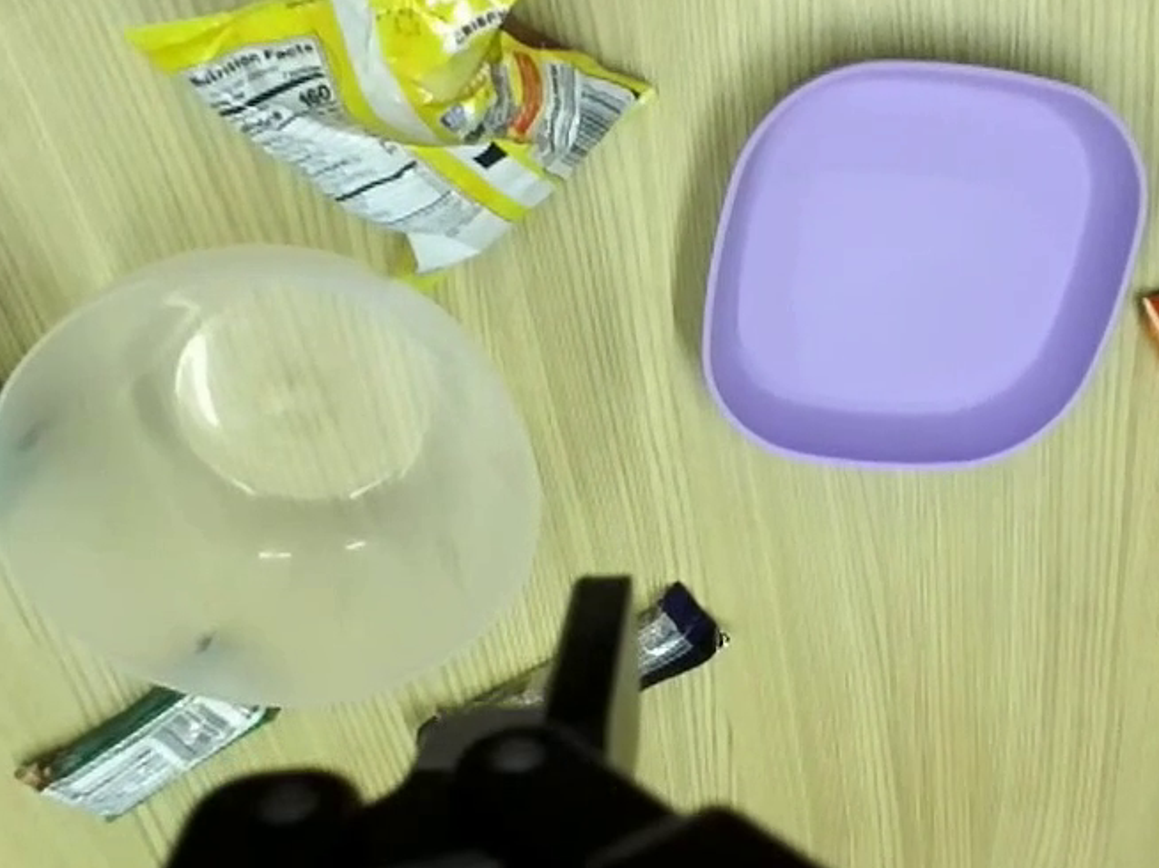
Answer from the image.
the depth at the purple plate?
560mm.
What distance is the translucent bowl from the camera at?
581mm.
Compared to 320mm, is the purple plate wider? Return a boolean.
False
